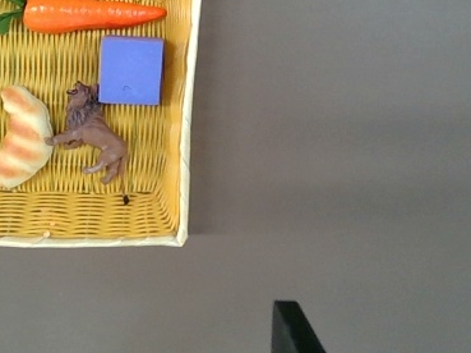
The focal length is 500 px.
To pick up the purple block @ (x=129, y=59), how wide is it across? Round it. Looks like 2 in.
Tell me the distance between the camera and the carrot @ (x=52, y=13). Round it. The camera is 19 in from the carrot @ (x=52, y=13).
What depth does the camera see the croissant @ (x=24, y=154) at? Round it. That's 21 in.
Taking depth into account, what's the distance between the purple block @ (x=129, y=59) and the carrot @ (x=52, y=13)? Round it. The distance is about 4 in.
